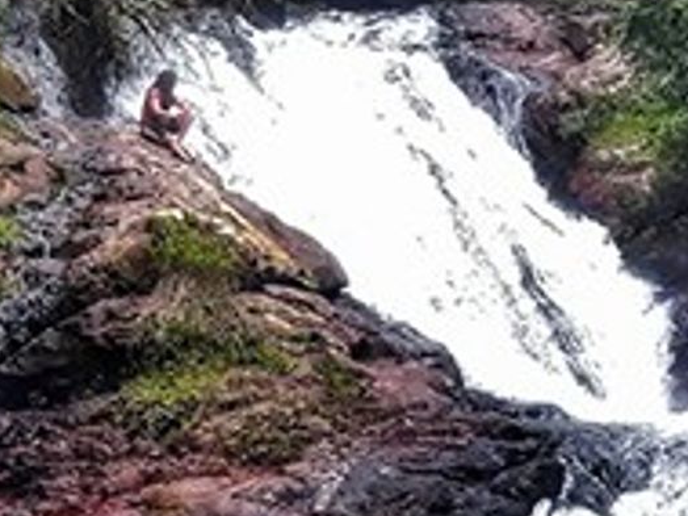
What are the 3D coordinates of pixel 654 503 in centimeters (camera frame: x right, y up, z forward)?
(207, -164, 1056)

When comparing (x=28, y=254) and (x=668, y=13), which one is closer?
(x=28, y=254)

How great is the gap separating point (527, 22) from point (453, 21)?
1176 mm

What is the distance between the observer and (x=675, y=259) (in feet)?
52.9

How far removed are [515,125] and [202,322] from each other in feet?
28.6

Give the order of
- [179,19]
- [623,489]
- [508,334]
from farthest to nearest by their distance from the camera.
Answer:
[179,19], [508,334], [623,489]

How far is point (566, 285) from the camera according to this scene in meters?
15.7

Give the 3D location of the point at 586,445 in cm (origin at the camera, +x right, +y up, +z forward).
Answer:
(170, -132, 1110)

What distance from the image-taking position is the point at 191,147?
50.9 feet

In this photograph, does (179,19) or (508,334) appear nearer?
(508,334)

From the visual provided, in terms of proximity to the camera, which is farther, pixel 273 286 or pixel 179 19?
pixel 179 19

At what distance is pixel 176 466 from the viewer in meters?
10.6

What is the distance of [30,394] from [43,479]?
0.71m

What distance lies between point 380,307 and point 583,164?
16.2 feet

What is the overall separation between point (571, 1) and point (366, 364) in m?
12.9

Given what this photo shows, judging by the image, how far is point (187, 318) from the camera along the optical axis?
11230 mm

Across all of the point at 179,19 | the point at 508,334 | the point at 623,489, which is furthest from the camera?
the point at 179,19

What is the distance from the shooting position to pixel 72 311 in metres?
11.3

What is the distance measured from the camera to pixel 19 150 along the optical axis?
1246cm

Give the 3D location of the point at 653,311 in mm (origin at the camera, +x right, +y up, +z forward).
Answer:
(3022, -527, 15403)

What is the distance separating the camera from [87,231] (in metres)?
11.7

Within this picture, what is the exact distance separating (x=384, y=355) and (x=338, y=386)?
0.70 metres

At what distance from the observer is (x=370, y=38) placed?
65.5ft
